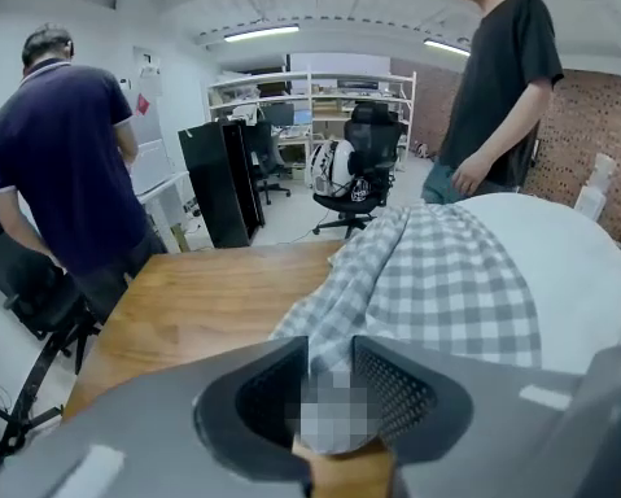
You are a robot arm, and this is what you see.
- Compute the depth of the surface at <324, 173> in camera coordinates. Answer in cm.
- About 132.0 cm
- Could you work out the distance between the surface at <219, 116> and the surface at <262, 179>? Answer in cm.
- About 186.8 cm
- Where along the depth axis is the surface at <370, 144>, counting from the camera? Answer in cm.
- About 141.1 cm
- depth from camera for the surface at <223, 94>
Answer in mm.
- About 2902 mm
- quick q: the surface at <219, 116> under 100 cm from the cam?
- No
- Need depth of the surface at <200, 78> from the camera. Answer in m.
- About 2.323 m
